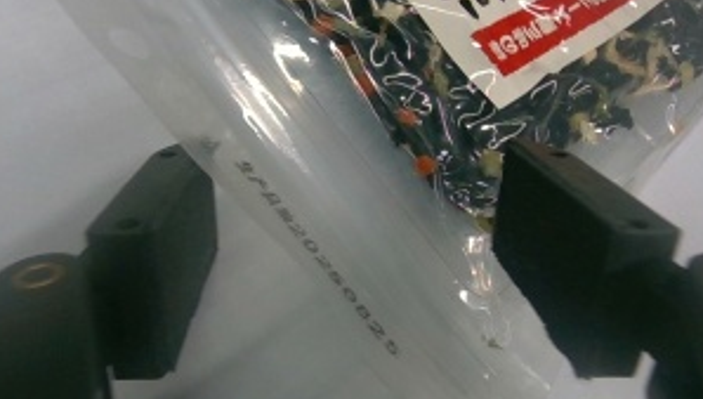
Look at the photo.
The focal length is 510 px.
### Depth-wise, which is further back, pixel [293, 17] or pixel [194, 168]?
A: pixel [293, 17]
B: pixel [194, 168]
A

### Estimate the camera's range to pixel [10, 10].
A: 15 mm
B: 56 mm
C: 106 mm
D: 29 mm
C

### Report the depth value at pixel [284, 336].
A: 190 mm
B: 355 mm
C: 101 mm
C

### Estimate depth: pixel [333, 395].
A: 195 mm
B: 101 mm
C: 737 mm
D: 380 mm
B

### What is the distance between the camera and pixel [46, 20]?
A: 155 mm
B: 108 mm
B

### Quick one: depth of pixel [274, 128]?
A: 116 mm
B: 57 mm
A

